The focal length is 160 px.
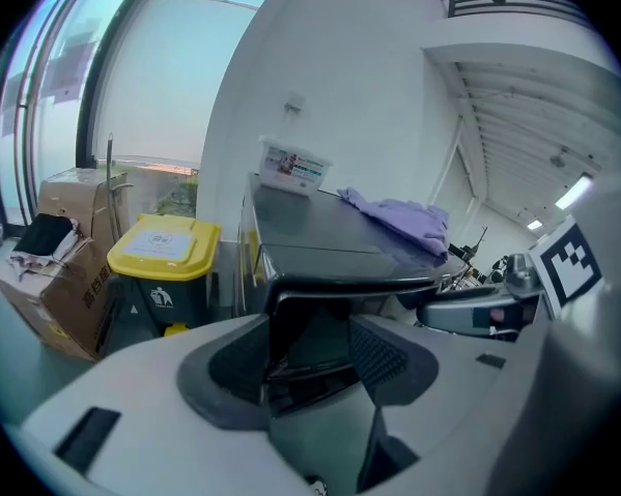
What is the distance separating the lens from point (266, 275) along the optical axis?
0.093 meters

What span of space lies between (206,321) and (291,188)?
72.6 cm

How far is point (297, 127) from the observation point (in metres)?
0.687

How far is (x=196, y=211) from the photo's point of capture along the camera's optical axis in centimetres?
69.2

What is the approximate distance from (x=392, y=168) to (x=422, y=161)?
1.709 ft

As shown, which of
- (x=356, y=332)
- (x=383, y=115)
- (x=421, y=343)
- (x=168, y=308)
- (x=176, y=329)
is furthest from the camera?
(x=383, y=115)

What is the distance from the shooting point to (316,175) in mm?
313

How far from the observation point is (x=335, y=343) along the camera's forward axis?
0.114 meters

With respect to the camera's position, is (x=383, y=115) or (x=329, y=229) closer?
(x=329, y=229)

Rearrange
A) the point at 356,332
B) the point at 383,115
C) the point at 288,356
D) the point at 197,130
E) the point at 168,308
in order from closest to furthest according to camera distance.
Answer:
the point at 356,332
the point at 288,356
the point at 168,308
the point at 197,130
the point at 383,115

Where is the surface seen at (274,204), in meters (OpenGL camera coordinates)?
(-0.041, 0.049, -0.168)

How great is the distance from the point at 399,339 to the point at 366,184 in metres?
1.218

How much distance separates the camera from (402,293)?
123mm

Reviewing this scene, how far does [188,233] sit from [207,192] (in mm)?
277

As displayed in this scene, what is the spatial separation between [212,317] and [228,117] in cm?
105.5

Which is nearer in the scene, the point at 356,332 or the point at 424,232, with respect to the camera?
the point at 356,332

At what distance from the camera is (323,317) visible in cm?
10.0

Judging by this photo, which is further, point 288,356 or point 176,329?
point 176,329

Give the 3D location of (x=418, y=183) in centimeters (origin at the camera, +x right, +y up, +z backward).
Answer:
(115.9, 67.6, -140.5)

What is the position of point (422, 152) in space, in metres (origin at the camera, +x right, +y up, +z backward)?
(1.107, 0.923, -1.189)

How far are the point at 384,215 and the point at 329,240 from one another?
26.1cm

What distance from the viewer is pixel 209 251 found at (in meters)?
0.514

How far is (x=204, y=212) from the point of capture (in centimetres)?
71.5
